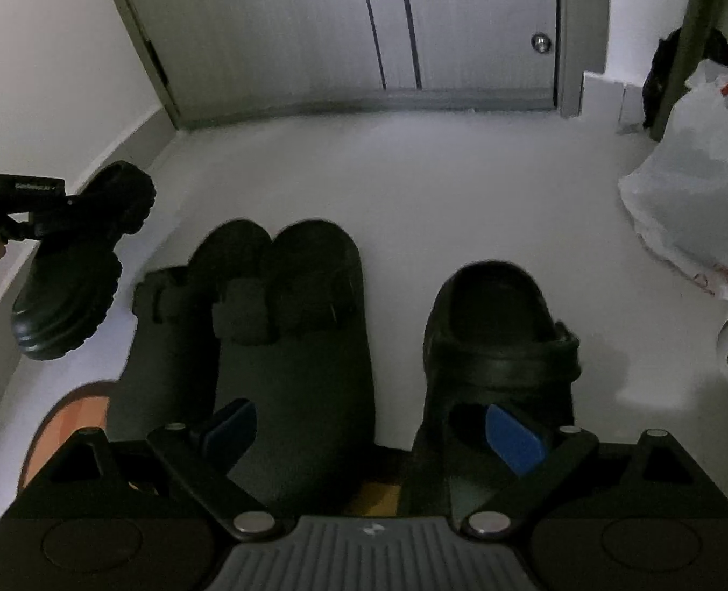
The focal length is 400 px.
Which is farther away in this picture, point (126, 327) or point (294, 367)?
point (126, 327)
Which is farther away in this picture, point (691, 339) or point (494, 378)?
point (691, 339)
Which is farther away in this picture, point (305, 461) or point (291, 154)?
point (291, 154)
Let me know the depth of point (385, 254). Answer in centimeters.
39.1
